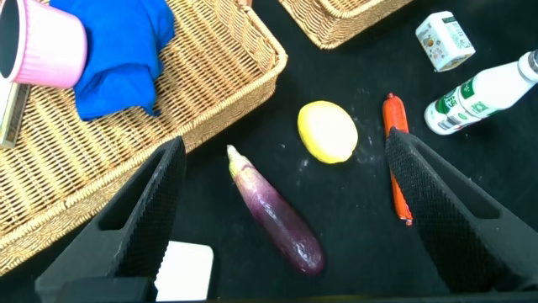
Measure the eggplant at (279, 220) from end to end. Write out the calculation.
Real size ≈ 17.0 cm
Edges: (227, 151), (319, 272)
Apparent size = √((319 − 227)² + (272 − 151)²) = 152 px
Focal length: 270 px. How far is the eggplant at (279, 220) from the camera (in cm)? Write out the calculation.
Depth = focal length × real size ÷ apparent size = 270 × 17.0 ÷ 152 = 30.2 cm
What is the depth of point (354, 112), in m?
0.387
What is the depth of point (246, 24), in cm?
33.4
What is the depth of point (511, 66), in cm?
29.3
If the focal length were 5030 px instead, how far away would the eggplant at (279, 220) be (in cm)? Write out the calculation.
Depth = focal length × real size ÷ apparent size = 5030 × 17.0 ÷ 152 = 562.6 cm
